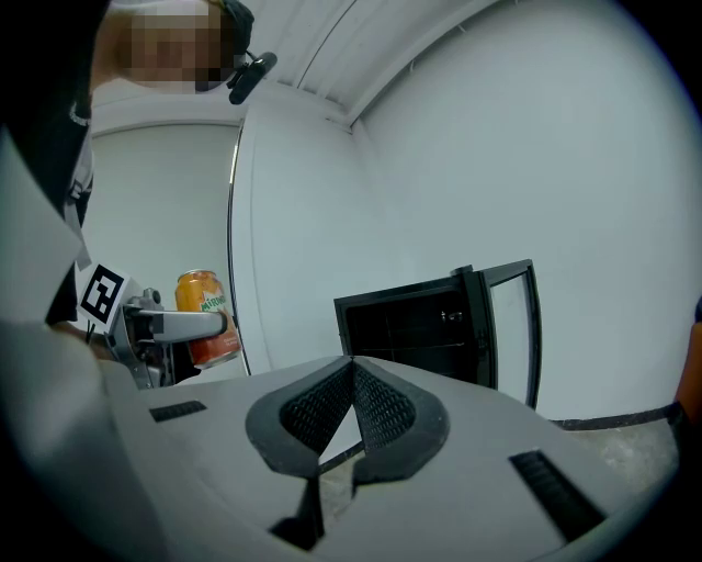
For the log: distance between the surface at x=247, y=258 and the can at x=197, y=293, in centimetres? No need to be exact. Number only.
66

Is it the can at x=197, y=293 or the surface at x=420, y=142 that's closer to the camera?
can at x=197, y=293

What's the depth of the surface at x=247, y=258 in this frame, in centimetres? No need to be exact. Number only.
71

How far is the surface at x=463, y=282 to the surface at x=273, y=248, in centimetres? No need to be exact. Number only.
83

need distance the surface at x=368, y=242 to the surface at x=373, y=249
Answer in centimetres. No need to be exact. Number only.
7

Quick one: depth of the surface at x=368, y=242, in centimetres? No need to be exact. Number only.
118

